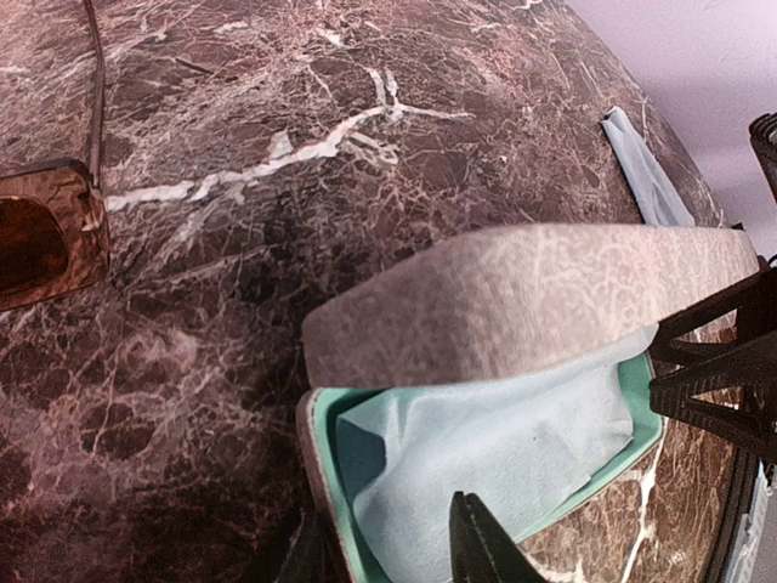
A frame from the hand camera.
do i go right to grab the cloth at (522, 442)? yes
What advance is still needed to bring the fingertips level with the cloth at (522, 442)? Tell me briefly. Along the tool axis, the cloth at (522, 442) sits beyond the tool tip by 3.7 cm.
